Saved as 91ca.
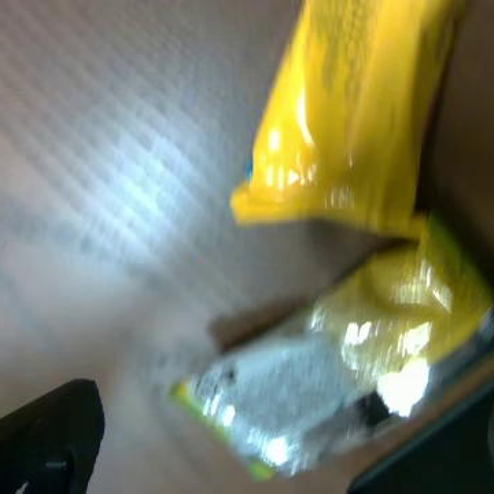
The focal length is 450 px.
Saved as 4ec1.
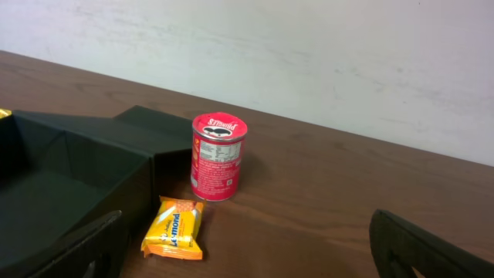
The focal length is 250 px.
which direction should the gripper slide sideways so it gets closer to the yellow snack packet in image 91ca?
right
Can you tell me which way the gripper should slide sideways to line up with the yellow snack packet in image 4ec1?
left
